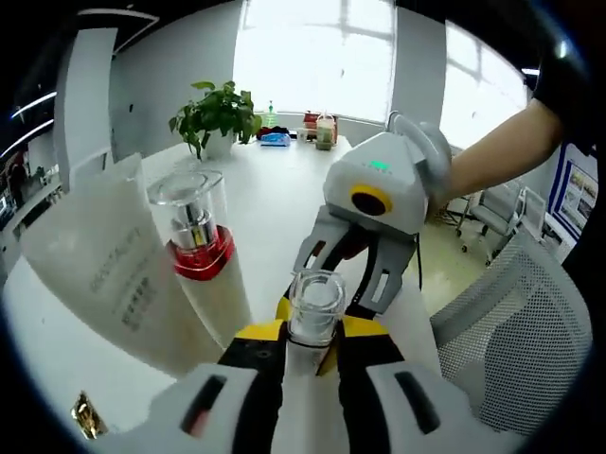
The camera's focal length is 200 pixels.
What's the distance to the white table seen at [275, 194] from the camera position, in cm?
47 cm

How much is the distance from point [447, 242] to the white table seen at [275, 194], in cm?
205 cm

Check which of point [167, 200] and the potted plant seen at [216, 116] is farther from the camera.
The potted plant seen at [216, 116]

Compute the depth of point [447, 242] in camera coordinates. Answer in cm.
175 cm

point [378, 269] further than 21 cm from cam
No

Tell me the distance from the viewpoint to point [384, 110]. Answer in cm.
187 cm

